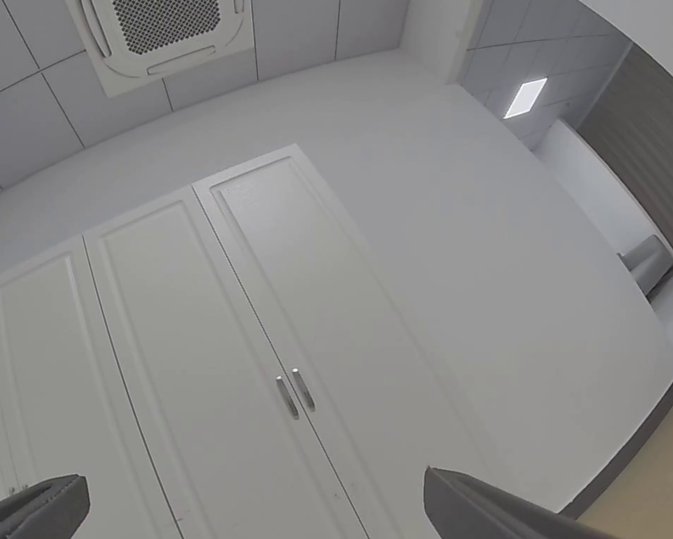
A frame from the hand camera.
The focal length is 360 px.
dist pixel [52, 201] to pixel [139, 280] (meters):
1.3
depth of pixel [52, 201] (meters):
1.6
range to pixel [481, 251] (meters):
1.8
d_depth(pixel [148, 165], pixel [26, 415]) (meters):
1.1
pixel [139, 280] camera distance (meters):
0.9
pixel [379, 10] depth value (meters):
2.3
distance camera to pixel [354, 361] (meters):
0.9
